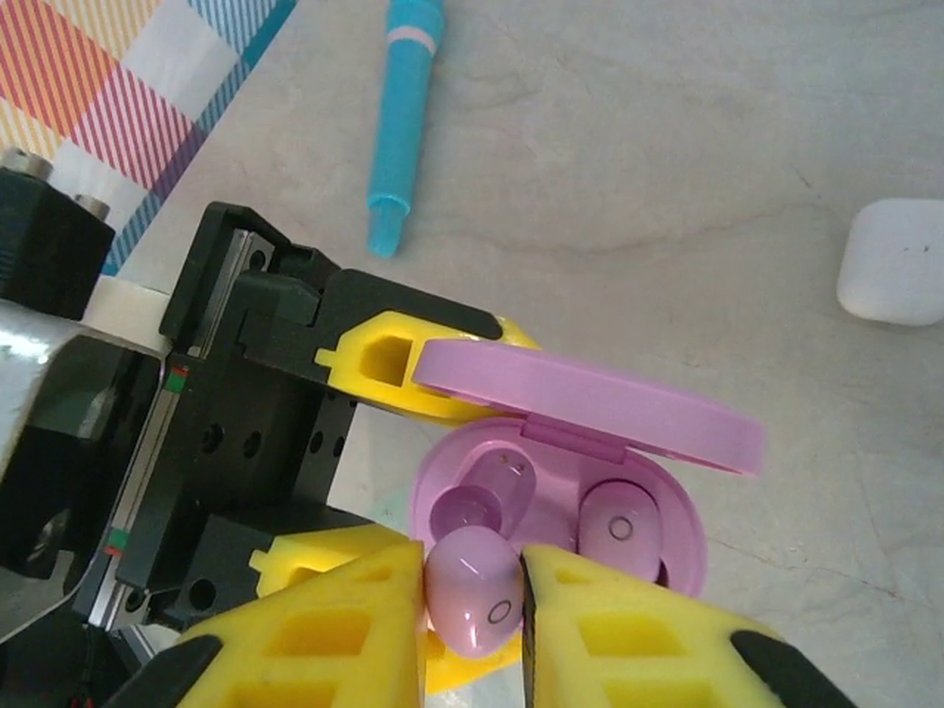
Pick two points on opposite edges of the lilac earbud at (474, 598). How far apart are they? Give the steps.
Real span ≈ 1.9 cm
Opposite edges: (474, 527), (474, 657)
Span in pixels = 657 - 527 = 130 px
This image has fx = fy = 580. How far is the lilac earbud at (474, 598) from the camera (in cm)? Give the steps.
Distance from the camera = focal length · real span / span in pixels = 580 · 1.9 / 130 = 8.5 cm
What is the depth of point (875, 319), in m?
0.263
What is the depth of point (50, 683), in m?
0.368
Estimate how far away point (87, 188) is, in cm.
56.6
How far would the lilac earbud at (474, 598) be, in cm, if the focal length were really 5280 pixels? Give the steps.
Distance from the camera = focal length · real span / span in pixels = 5280 · 1.9 / 130 = 77.2 cm
